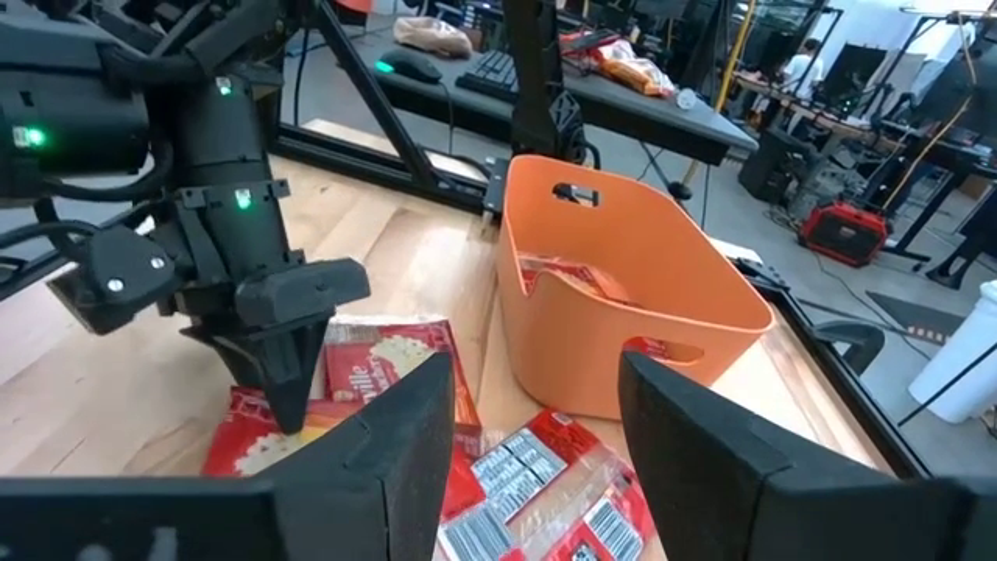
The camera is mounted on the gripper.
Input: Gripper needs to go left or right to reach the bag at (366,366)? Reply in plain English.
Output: With the gripper as reference, the bag sits to the left.
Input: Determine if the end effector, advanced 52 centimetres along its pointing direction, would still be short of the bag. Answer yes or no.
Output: no
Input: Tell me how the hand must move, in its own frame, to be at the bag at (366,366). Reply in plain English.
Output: The TCP reaches the bag at (366,366) after a tool-frame translation of 10.5 centimetres to the left, 13.2 centimetres down and 23.0 centimetres forward.
